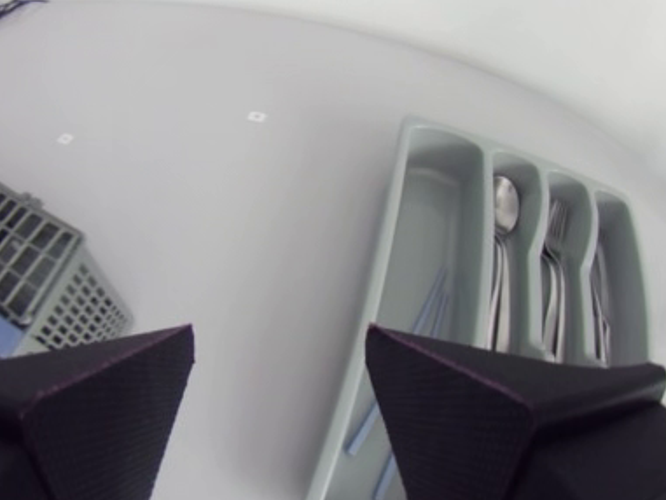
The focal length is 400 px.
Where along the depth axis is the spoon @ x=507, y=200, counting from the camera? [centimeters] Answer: about 37.1 centimeters
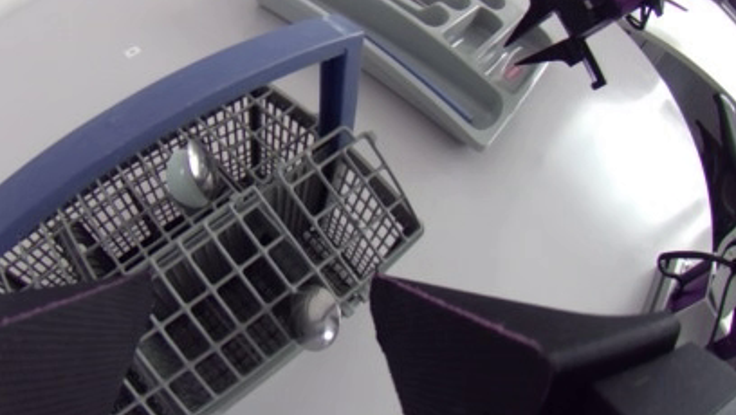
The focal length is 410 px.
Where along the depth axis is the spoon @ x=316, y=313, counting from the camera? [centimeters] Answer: about 16.6 centimeters
